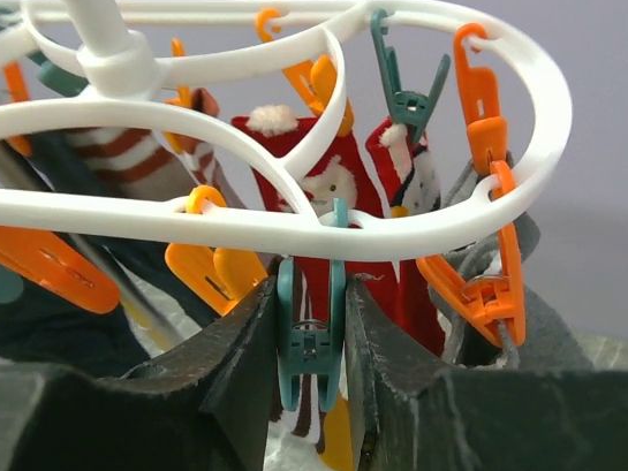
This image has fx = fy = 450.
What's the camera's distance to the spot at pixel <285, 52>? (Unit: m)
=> 0.194
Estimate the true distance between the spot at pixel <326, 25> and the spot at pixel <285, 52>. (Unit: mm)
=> 24
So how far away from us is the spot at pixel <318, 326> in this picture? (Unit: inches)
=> 6.0
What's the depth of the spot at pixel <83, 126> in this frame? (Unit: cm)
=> 16.7
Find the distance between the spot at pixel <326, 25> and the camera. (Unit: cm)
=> 20.0
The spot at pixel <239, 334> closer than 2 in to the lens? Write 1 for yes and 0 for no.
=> 0
